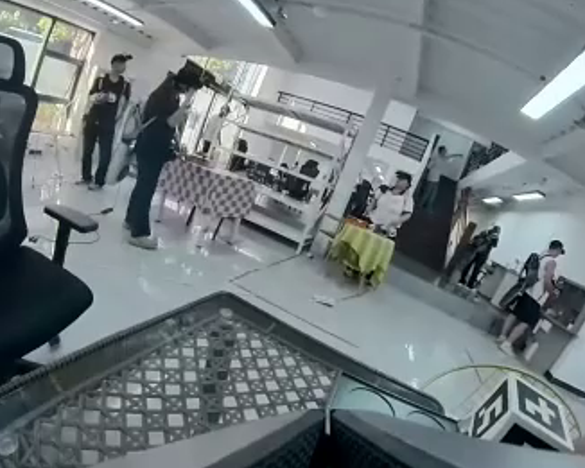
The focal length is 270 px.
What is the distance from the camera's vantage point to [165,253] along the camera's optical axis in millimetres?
2384

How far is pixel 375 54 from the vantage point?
3170 mm

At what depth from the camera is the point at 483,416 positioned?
165mm

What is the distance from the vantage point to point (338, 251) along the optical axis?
3.032 m

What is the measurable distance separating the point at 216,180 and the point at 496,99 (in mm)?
3373

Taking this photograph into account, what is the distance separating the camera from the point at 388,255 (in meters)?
2.861

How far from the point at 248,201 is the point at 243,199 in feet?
0.320

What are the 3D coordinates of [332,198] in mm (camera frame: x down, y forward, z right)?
(-538, 3985, 586)

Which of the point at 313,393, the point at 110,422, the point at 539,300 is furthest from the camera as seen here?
the point at 539,300

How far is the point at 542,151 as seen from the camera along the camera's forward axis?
2787 mm

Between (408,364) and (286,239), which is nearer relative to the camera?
(408,364)

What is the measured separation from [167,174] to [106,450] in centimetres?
295.0

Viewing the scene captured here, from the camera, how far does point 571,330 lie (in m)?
2.144

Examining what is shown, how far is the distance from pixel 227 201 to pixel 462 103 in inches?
133.57

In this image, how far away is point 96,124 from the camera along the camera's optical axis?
3.251m

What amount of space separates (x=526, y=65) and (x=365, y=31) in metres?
1.764

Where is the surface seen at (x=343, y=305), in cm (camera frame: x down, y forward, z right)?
(70.1, 254.4, 49.4)

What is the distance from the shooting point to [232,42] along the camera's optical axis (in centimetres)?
420.7

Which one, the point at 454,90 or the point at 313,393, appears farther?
the point at 454,90

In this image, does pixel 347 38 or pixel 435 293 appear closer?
pixel 347 38

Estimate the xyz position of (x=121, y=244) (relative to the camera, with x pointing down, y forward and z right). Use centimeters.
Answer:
(5.9, 225.0, -151.7)

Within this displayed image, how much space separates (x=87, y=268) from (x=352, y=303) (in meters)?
2.349

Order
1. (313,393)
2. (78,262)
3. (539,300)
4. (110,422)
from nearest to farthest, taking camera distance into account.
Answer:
1. (110,422)
2. (313,393)
3. (78,262)
4. (539,300)
